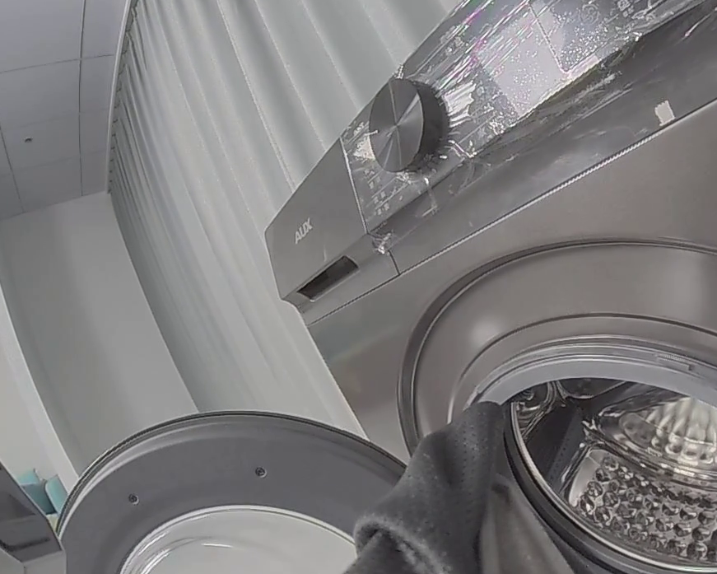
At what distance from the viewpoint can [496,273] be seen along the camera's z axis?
0.877 feet

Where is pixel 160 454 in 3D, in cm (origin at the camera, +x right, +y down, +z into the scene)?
(-18.6, 15.4, 38.1)

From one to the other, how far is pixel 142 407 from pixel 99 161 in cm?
226.1

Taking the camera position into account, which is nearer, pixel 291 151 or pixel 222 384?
pixel 291 151

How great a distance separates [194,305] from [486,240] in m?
2.733

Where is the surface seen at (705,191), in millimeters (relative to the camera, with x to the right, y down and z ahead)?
(148, -40, 142)

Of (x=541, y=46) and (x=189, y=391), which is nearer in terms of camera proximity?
(x=541, y=46)

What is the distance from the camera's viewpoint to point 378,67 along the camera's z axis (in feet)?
2.983

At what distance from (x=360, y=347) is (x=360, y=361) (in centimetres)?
2.2

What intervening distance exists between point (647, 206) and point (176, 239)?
276.1cm

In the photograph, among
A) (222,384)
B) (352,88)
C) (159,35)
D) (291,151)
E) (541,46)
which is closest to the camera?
(541,46)

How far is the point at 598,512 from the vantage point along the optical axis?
1.430 feet

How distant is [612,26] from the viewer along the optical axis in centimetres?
14.0

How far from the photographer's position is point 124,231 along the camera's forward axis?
163.85 inches

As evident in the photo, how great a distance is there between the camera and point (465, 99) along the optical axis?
0.219m

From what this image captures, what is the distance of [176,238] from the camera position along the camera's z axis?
2.599 m

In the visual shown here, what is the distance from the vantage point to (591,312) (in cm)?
22.4

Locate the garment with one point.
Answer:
(430, 525)
